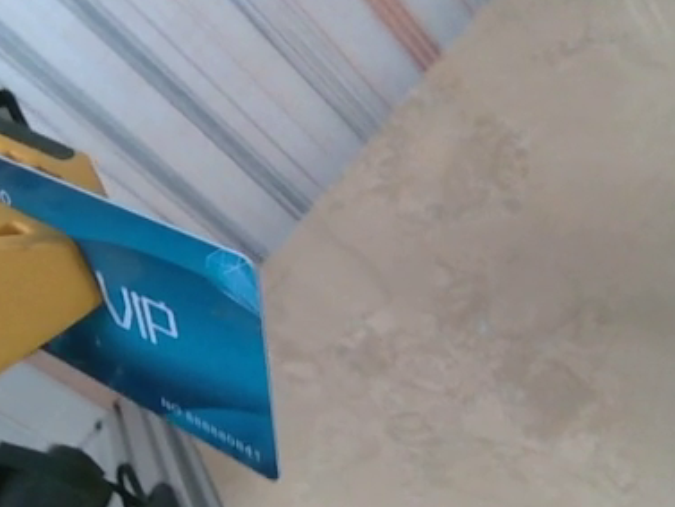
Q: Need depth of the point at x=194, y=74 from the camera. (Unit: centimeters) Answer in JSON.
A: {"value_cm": 72.6}
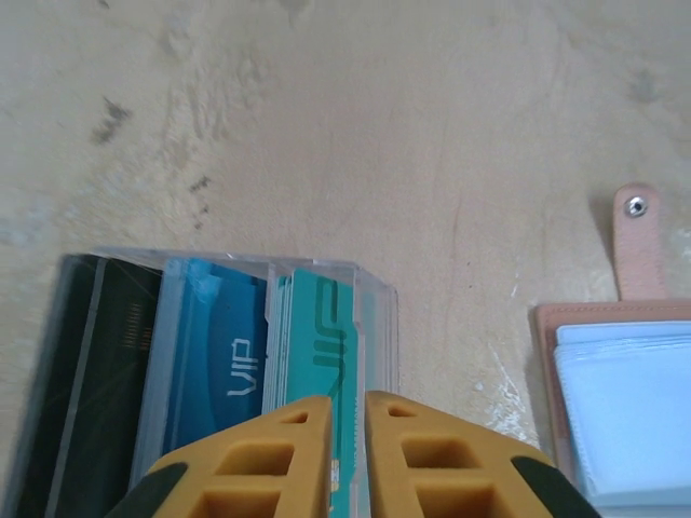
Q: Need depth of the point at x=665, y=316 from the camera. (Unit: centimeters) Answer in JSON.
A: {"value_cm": 19.1}
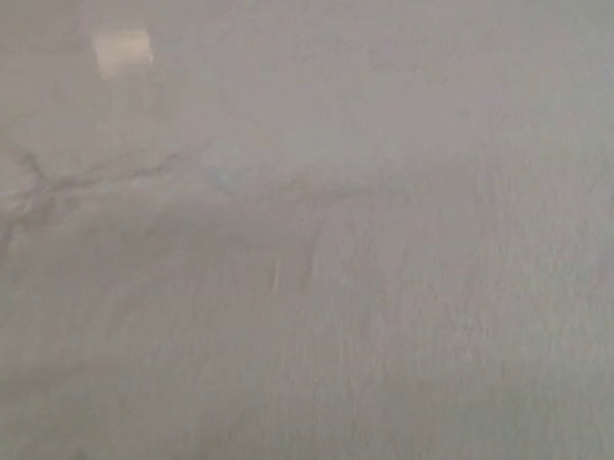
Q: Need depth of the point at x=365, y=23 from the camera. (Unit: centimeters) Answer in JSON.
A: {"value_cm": 28.1}
